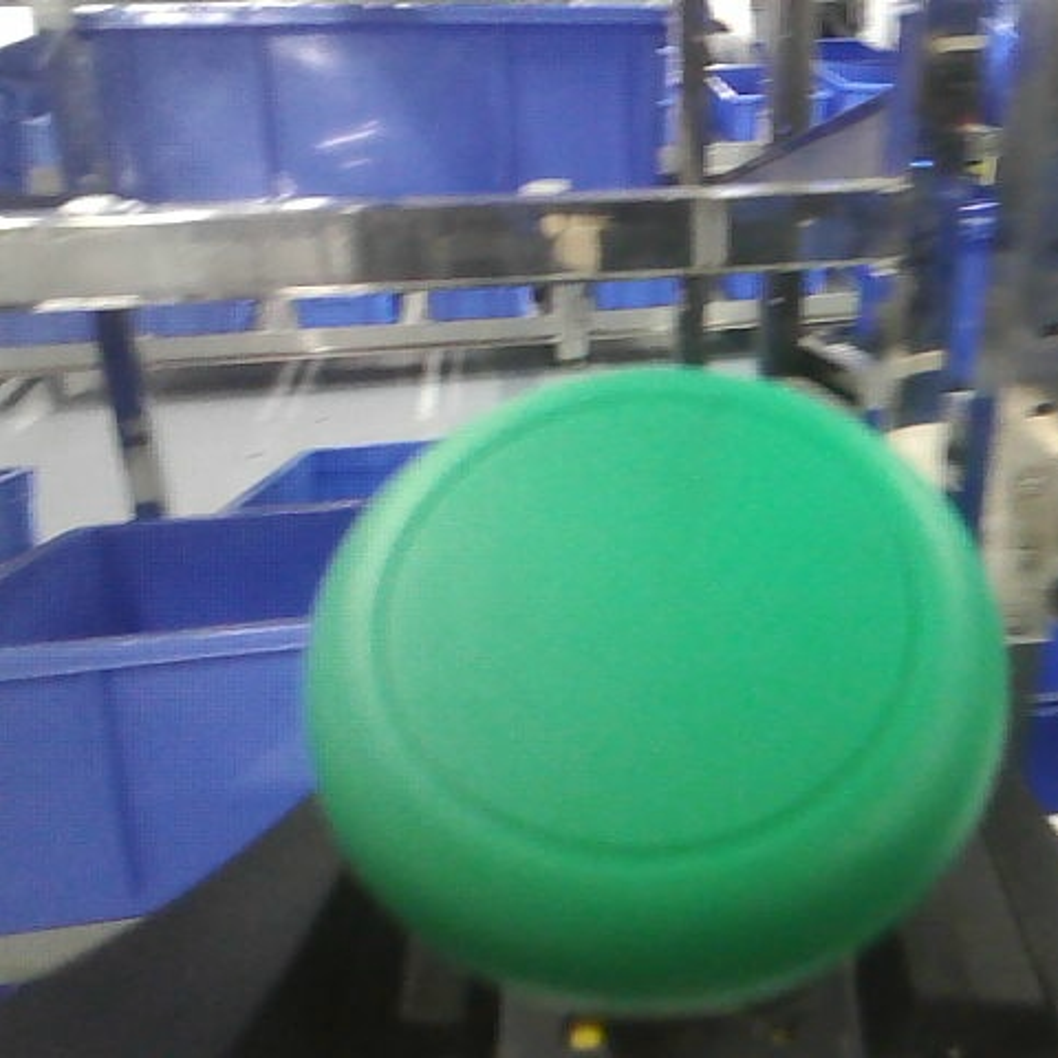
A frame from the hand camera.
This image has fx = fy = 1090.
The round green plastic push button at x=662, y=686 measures 4.7 cm across.
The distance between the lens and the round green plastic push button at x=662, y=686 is 7.1 cm.
